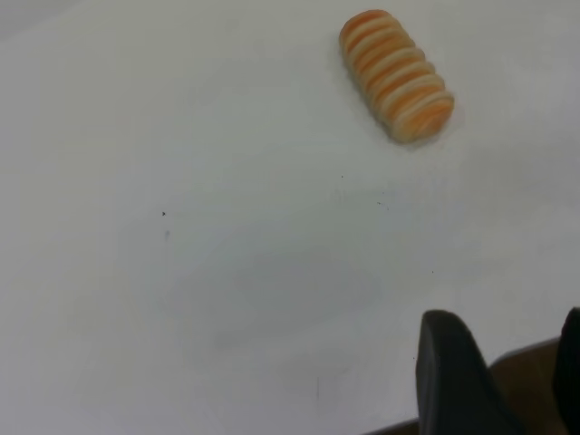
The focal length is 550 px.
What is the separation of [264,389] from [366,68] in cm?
29.2

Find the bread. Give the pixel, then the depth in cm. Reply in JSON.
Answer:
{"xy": [397, 75], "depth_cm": 48.5}

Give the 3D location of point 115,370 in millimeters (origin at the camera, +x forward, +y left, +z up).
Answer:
(443, 143, -116)

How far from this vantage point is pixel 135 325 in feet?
1.502

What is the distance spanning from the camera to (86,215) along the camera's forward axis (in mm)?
515

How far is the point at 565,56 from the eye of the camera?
1.705 feet

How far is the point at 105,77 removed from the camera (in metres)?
0.592

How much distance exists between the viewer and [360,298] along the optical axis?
1.444 feet

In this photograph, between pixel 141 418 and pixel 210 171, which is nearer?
pixel 141 418

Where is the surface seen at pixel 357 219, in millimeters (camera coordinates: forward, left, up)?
(473, -52, 4)

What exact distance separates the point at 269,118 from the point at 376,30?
127mm

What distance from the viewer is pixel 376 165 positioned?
0.496 metres

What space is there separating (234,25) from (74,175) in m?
0.231

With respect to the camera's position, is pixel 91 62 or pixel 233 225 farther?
pixel 91 62

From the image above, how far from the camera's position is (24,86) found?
602mm

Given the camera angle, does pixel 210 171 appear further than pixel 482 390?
Yes

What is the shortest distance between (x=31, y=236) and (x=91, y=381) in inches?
6.14

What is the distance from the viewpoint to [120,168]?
53.5 centimetres
